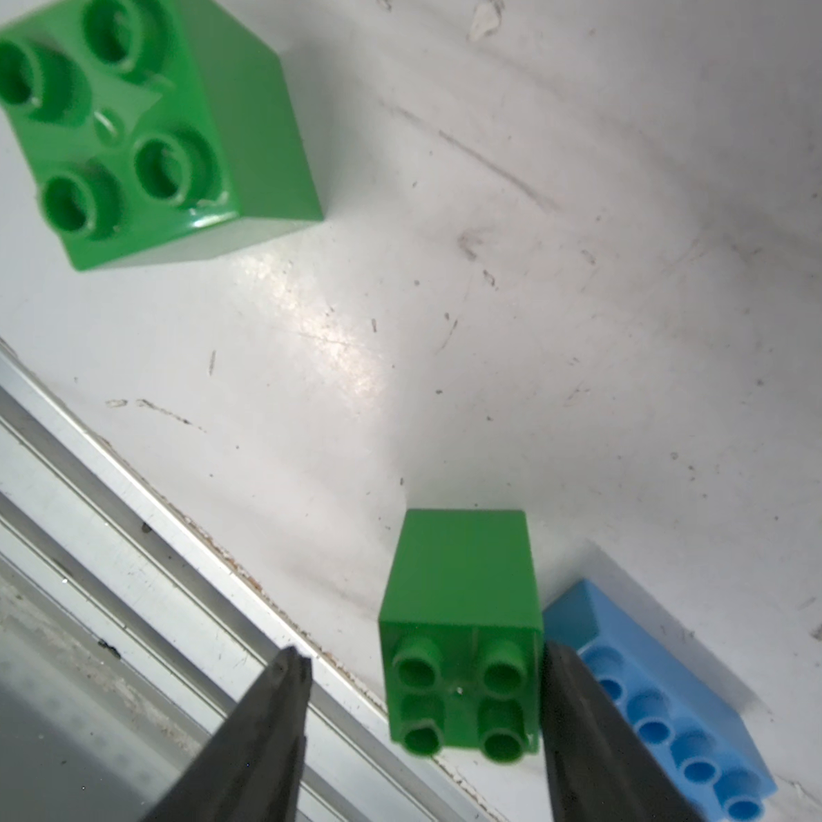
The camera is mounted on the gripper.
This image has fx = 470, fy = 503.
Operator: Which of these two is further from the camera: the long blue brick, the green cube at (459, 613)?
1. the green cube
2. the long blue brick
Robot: 2
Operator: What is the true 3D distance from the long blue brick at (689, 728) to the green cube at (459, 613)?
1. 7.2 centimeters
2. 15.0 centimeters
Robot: 1
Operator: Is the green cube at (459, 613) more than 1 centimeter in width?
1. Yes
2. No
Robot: 1
